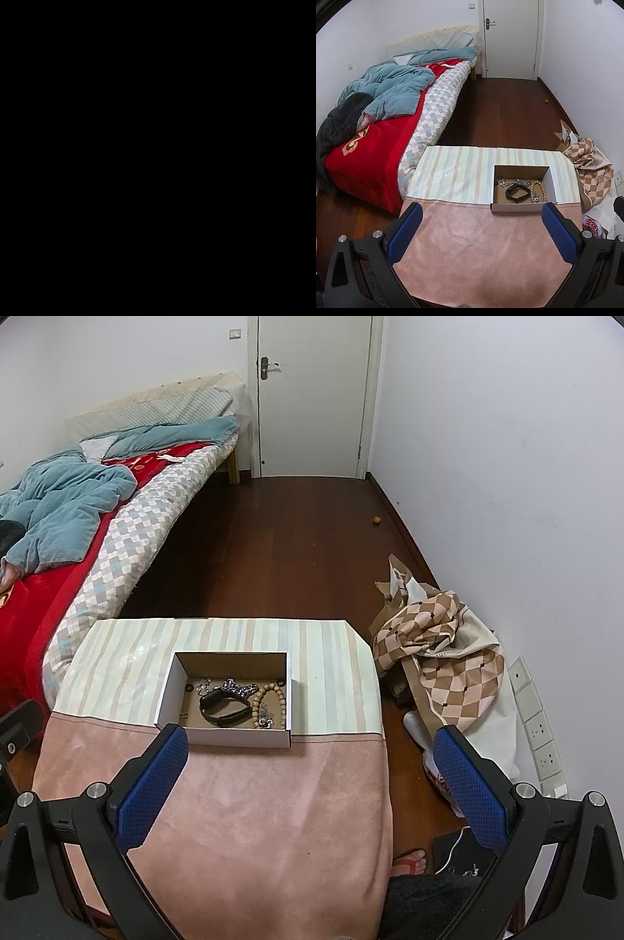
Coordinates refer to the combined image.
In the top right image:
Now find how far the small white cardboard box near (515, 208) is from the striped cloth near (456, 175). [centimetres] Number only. 22.5
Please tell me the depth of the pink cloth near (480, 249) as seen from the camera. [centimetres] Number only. 32.7
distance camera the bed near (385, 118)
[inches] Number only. 27.7
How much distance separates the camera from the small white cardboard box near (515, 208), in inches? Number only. 13.8
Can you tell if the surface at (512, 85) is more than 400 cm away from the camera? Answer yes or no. No
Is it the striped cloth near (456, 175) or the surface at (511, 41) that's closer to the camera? striped cloth near (456, 175)
